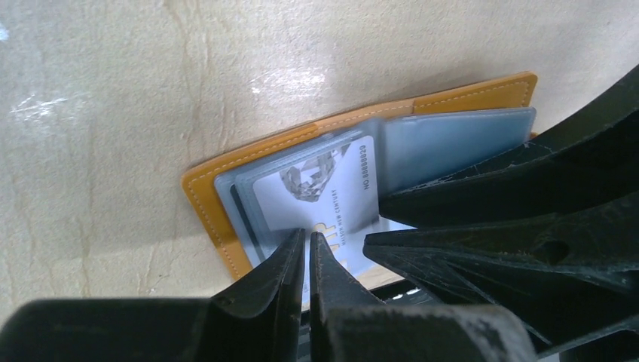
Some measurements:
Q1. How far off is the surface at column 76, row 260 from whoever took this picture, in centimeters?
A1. approx. 13.0 centimetres

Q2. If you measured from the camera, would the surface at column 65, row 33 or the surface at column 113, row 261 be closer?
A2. the surface at column 65, row 33

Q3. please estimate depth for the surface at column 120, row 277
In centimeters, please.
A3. approx. 14.3 centimetres

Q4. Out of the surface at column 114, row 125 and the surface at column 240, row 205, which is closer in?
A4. the surface at column 114, row 125

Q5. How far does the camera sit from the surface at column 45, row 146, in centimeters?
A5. approx. 10.3 centimetres

